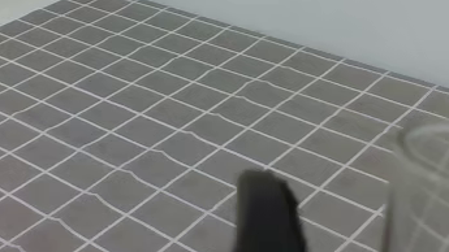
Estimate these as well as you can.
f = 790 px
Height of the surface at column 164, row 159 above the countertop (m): 0.000
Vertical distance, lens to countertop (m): 0.359
